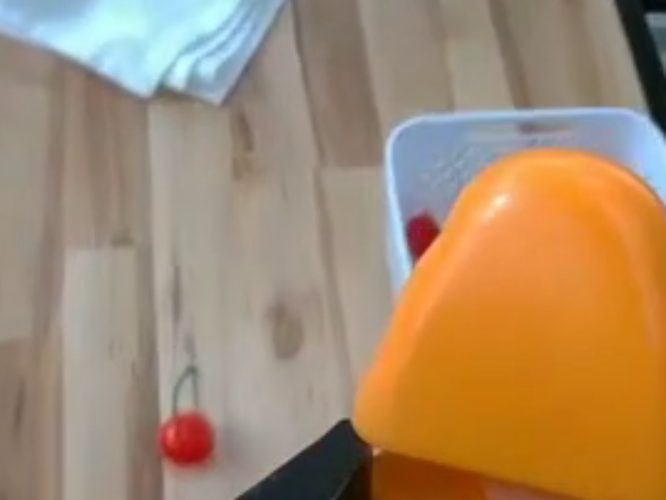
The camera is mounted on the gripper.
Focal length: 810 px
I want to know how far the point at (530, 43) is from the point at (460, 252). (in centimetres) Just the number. 48.6
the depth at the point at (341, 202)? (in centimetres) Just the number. 47.6
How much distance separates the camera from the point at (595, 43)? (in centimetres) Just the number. 54.6
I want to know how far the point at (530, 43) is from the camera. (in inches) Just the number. 21.4
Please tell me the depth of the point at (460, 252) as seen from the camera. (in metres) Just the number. 0.092
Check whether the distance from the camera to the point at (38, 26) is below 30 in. Yes.
